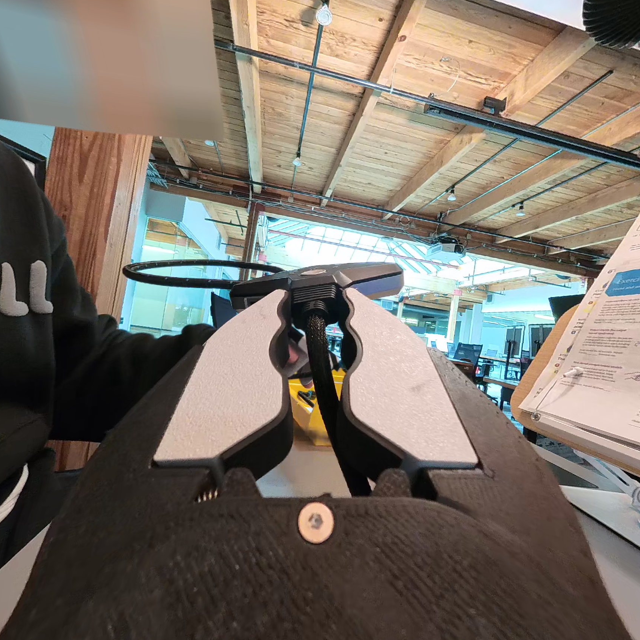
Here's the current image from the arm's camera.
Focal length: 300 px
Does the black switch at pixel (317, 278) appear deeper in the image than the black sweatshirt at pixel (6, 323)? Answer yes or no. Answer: no
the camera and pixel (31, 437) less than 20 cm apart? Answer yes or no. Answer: no
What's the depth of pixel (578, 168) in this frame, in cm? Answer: ~392.5 cm
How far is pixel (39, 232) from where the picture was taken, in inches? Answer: ~12.2 in
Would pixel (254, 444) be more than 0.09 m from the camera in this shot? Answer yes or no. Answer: no
